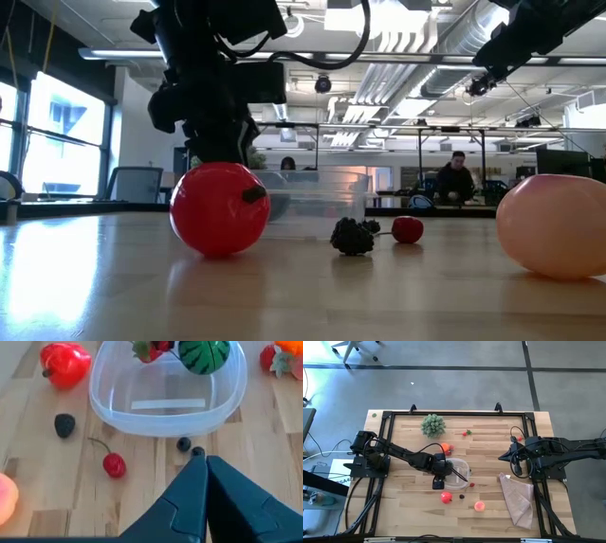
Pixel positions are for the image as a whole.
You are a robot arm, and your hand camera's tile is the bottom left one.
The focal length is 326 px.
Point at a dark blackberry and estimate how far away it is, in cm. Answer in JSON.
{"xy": [65, 425], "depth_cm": 36.9}
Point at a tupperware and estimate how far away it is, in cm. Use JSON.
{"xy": [164, 408], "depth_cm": 39.2}
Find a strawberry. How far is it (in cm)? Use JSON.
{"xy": [270, 359], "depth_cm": 40.9}
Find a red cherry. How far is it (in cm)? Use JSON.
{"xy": [114, 465], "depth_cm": 33.2}
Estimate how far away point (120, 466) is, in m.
0.33
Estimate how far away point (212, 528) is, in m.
0.09
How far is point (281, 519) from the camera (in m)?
0.06
